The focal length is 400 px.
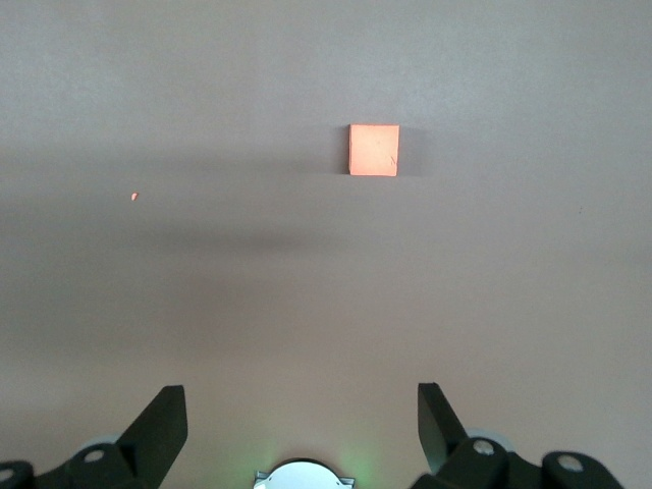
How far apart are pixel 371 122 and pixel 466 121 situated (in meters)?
0.129

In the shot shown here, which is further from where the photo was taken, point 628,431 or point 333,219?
point 628,431

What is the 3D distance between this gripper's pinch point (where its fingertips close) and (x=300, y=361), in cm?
50.0

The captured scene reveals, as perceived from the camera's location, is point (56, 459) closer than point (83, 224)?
No

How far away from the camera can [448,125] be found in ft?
1.760

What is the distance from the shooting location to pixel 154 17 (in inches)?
20.07

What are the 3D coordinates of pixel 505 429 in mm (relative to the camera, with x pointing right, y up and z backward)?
(305, -316, -673)

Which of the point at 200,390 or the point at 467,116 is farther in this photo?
the point at 200,390

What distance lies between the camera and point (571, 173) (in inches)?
21.62

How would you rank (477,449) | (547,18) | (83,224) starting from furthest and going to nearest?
(83,224), (547,18), (477,449)

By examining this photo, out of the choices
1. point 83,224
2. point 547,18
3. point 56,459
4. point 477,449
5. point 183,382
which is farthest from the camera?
point 56,459

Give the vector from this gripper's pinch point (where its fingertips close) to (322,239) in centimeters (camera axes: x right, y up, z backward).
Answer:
(0.2, 6.9, -42.3)

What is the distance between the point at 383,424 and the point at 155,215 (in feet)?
1.664

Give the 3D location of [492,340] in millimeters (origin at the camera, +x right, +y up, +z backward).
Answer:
(261, -151, -626)

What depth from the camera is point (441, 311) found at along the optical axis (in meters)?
0.614

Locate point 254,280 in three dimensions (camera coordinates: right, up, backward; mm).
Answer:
(-115, -53, -608)

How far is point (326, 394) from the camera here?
66.2cm

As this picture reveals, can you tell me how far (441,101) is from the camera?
0.528 meters

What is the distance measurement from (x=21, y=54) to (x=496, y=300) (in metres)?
0.757

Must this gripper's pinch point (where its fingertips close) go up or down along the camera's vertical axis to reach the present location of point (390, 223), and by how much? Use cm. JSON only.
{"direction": "up", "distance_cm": 9.3}

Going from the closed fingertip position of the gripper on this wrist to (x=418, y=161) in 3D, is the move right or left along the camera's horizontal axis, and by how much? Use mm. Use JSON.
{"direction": "right", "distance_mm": 136}

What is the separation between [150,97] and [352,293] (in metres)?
0.403

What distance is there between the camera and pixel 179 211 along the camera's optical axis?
581 millimetres

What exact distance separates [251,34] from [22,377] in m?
0.676

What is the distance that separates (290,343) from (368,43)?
0.454 m

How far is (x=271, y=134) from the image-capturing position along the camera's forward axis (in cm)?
54.7

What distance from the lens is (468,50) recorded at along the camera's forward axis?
0.509m
